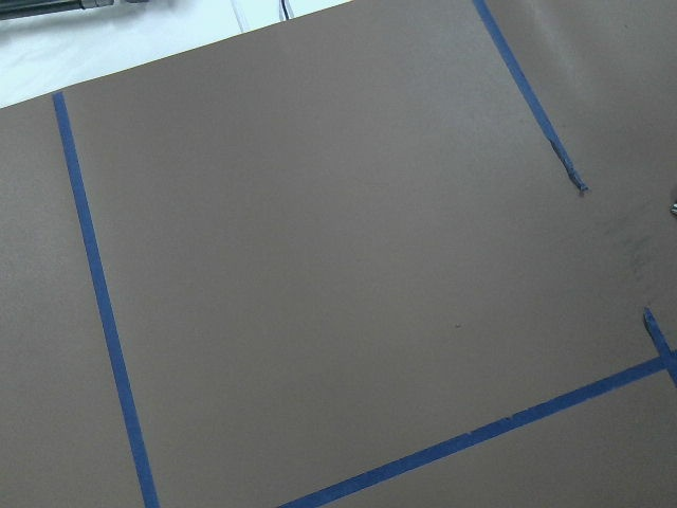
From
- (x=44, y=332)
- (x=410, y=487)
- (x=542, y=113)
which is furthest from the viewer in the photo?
(x=542, y=113)

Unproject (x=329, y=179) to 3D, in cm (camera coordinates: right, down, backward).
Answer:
(-0.8, -6.7, -42.4)

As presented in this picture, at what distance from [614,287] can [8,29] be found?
0.699 m

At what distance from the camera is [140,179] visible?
0.426 meters

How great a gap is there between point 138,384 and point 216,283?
0.097 meters

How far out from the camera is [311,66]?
45.6cm

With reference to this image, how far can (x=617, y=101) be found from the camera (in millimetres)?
442

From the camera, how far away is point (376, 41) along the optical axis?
0.462 m

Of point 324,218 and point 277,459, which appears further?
point 324,218

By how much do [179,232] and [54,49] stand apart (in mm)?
337

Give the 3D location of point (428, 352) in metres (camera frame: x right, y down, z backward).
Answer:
(0.070, 0.075, -0.383)

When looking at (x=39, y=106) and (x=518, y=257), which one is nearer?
(x=518, y=257)

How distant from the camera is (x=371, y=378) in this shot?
0.379 meters

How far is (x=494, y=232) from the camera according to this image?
410 millimetres

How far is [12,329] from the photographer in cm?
39.1

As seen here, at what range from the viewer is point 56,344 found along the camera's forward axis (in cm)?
38.8

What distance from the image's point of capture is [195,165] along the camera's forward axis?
429 mm

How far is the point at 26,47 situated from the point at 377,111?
1.422 feet

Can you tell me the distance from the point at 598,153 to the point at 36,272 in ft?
1.595

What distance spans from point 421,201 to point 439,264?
0.184ft

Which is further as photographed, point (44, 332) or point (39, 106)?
point (39, 106)

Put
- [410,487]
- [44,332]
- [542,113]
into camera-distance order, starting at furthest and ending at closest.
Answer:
[542,113] → [44,332] → [410,487]

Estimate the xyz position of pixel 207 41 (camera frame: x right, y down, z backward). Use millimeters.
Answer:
(-154, -252, -576)
